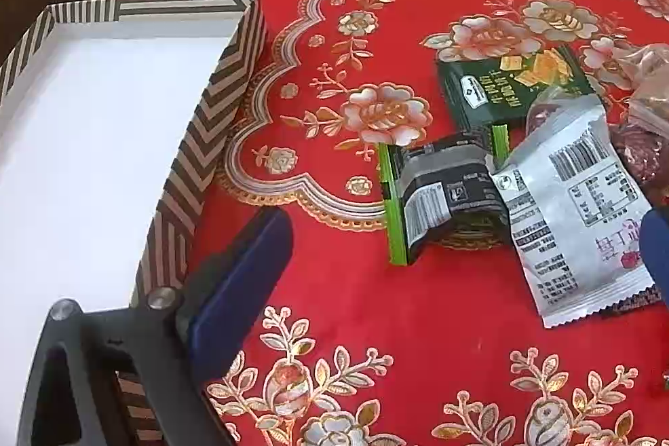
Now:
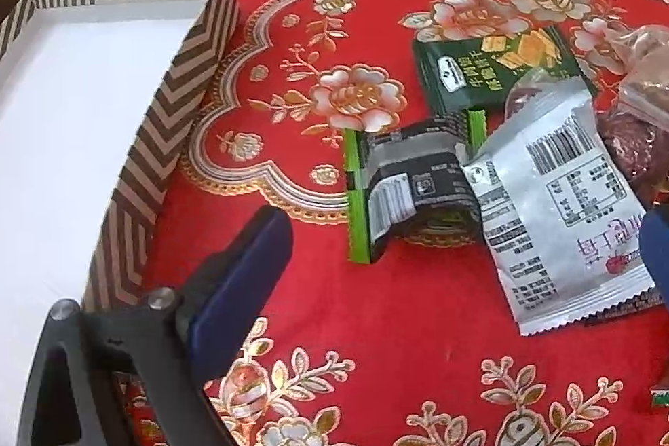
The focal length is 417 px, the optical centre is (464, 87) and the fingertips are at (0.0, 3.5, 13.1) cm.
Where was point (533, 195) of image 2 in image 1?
[555, 199]
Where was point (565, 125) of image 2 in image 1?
[583, 137]
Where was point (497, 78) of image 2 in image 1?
[515, 95]
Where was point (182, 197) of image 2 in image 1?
[219, 208]
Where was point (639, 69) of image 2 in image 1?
[645, 85]
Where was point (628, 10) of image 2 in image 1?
[633, 29]
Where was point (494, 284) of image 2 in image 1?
[520, 281]
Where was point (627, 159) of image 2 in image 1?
[637, 166]
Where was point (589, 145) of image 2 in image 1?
[605, 154]
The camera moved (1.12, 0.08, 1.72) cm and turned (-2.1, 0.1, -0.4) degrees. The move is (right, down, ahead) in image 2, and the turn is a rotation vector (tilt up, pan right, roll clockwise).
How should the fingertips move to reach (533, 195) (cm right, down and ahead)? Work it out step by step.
In image 1: (555, 199)
Lens distortion: too large to triangulate
Estimated depth ≈ 13.7 cm
Right of the camera ≈ 2.3 cm
Down from the camera ≈ 3.7 cm
From the fingertips = (right, down, depth) − fingertips = (2.3, 3.7, 13.7) − (0.0, 3.5, 13.1) = (2.3, 0.2, 0.6) cm
Is that point where the fingertips would close? maybe
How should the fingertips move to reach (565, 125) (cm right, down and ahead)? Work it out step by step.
In image 1: (583, 137)
Lens distortion: too large to triangulate
Estimated depth ≈ 14.2 cm
Right of the camera = (x − centre x) × depth ÷ focal length = (565 − 464) × 14.2 ÷ 417 = 3.4 cm
Down from the camera = (y − centre y) × depth ÷ focal length = (125 − 87) × 14.2 ÷ 417 = 1.3 cm
From the fingertips = (right, down, depth) − fingertips = (3.4, 1.3, 14.2) − (0.0, 3.5, 13.1) = (3.4, -2.2, 1.1) cm
Is that point where the fingertips would close? no
